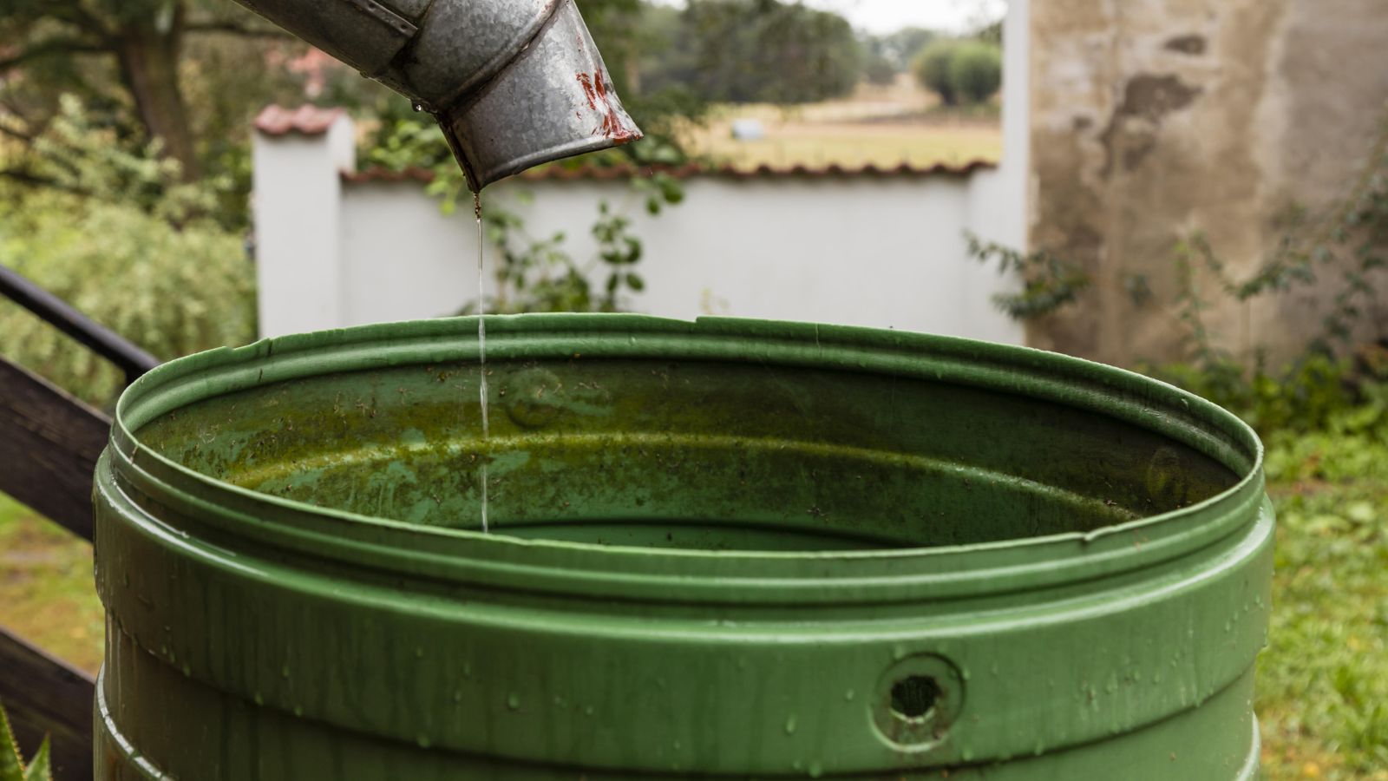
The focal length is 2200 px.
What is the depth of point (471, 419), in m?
1.302
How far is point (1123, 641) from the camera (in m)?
1.053
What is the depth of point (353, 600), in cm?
104.5
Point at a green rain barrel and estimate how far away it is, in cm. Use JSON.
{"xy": [671, 557], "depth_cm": 103.0}
